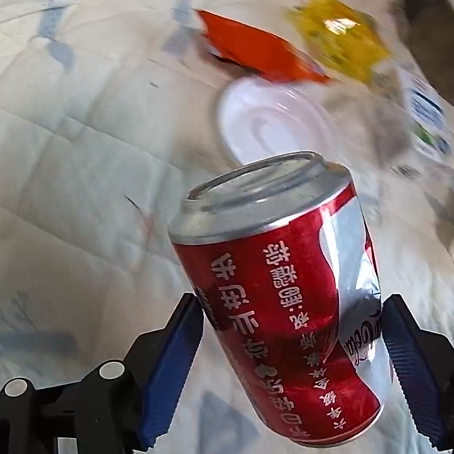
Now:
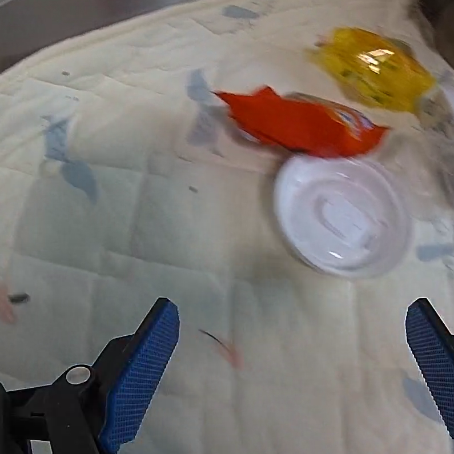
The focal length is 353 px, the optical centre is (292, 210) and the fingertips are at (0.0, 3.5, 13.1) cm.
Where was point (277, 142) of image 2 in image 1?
[237, 60]
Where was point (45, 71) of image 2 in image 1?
out of view
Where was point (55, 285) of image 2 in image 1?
[12, 133]
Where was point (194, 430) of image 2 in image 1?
[95, 289]
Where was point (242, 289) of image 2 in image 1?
[173, 173]
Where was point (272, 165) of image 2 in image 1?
[226, 84]
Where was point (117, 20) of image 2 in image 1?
out of view
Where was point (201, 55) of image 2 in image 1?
out of view
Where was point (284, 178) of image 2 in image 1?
[233, 93]
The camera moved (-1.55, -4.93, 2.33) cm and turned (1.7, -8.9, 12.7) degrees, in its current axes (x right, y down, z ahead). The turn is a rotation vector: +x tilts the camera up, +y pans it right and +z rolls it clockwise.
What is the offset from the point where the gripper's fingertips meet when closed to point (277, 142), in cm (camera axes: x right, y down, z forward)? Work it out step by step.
Same point in image 1: (237, 60)
Lens distortion: too large to triangulate
Depth by eye ≈ 21.6 cm
Right of the camera = (x − centre x) × depth / focal length = (277 − 292) × 21.6 / 353 = -0.9 cm
Down from the camera = (y − centre y) × depth / focal length = (142 − 210) × 21.6 / 353 = -4.2 cm
Offset = (right, down, depth) − fingertips = (-0.9, -4.2, 21.6) − (0.0, 3.5, 13.1) = (-0.9, -7.7, 8.5) cm
Between the fingers? no
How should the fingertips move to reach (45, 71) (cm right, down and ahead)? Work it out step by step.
Same point in image 1: out of view, so can't triangulate
Depth by eye ≈ 17.1 cm
Right of the camera ≈ -15.8 cm
Down from the camera ≈ -8.9 cm
Offset = (right, down, depth) − fingertips = (-15.8, -8.9, 17.1) − (0.0, 3.5, 13.1) = (-15.8, -12.4, 4.0) cm
Between the fingers? no
